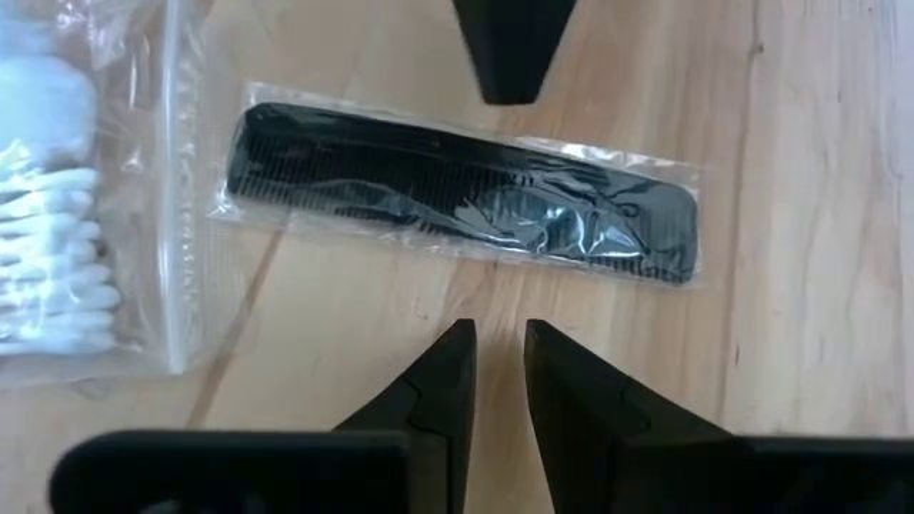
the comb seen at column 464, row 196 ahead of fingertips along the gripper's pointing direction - 1 inch.
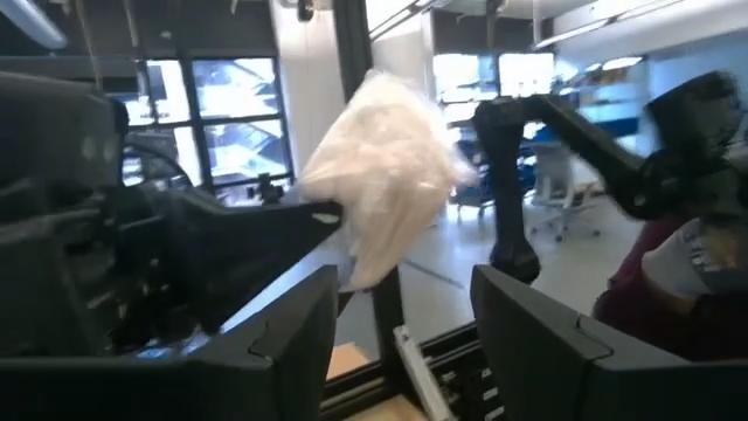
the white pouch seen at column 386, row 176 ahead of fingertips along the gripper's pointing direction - 2 inches.
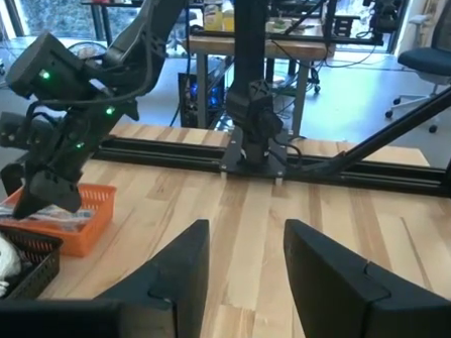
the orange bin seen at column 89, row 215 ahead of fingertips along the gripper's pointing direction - 13 inches.
